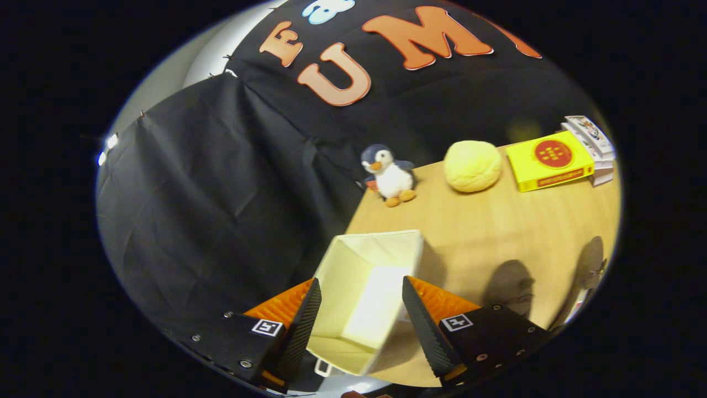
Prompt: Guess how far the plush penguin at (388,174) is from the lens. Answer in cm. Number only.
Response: 59.2

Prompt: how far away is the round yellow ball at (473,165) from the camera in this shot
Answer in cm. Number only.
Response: 38.8

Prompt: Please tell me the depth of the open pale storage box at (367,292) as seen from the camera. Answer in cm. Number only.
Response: 39.8

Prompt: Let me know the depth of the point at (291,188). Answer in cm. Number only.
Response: 99.5

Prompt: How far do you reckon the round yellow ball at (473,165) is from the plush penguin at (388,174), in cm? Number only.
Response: 28.2

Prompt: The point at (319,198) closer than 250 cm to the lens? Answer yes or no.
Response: Yes.

